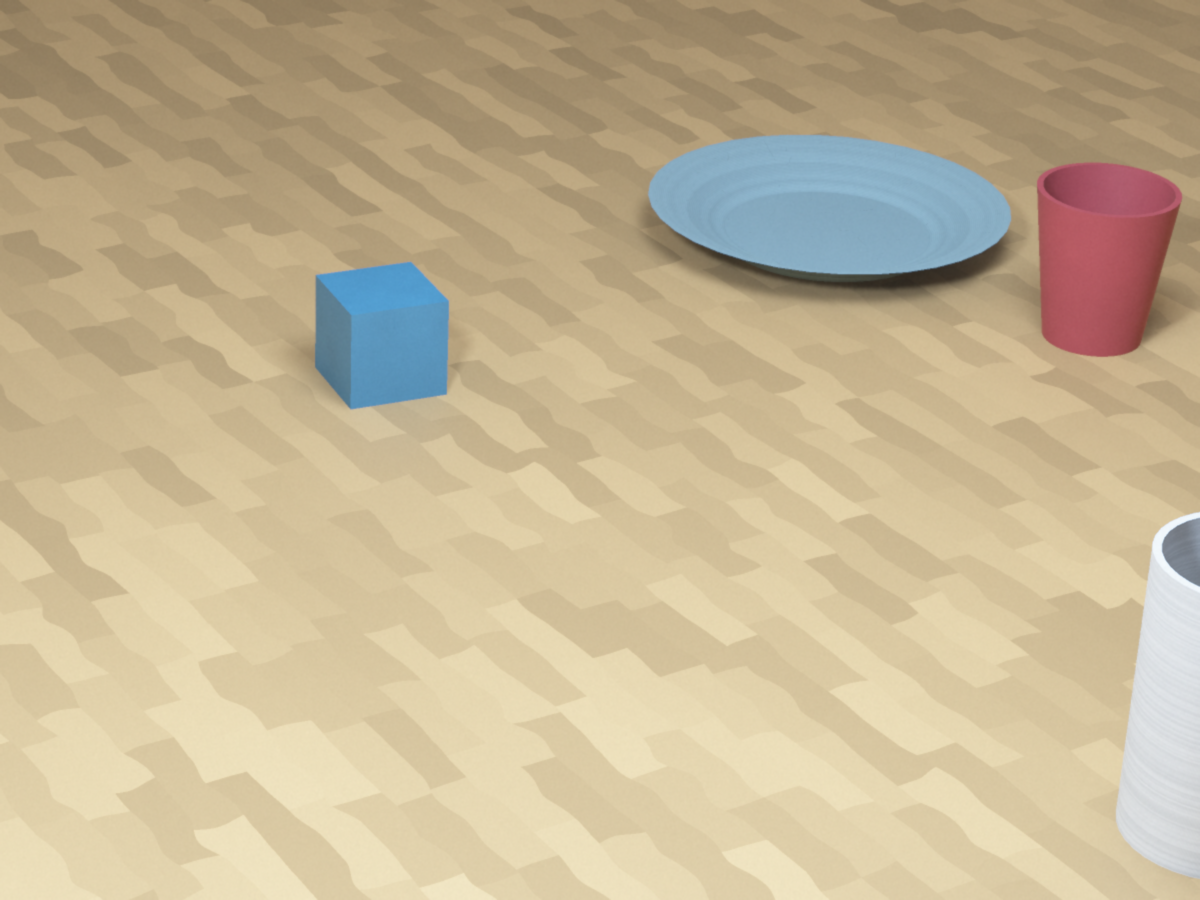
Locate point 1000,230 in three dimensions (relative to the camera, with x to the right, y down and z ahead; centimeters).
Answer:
(20.0, -10.9, 160.6)

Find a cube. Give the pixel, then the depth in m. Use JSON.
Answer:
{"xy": [381, 335], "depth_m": 1.430}

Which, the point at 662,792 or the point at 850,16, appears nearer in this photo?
the point at 662,792

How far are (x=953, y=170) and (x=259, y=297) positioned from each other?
380 millimetres

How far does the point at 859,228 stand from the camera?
1.643 metres

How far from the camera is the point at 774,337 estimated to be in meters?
1.529

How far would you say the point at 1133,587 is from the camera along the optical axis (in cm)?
132.5

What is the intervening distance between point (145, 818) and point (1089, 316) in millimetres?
574

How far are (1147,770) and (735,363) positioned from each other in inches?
16.43

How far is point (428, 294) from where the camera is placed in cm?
144.3

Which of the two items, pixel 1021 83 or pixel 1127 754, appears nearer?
pixel 1127 754

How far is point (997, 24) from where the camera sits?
1.947 meters

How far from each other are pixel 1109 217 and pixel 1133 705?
0.396 metres

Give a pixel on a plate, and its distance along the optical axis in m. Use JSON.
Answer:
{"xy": [829, 206], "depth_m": 1.667}

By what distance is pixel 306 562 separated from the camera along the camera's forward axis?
51.70 inches

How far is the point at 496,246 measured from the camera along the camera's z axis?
161.2 centimetres

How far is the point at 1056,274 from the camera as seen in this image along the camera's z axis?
1.513 meters

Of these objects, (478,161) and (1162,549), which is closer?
(1162,549)

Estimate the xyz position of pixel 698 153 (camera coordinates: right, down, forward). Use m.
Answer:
(0.051, -0.155, 1.682)
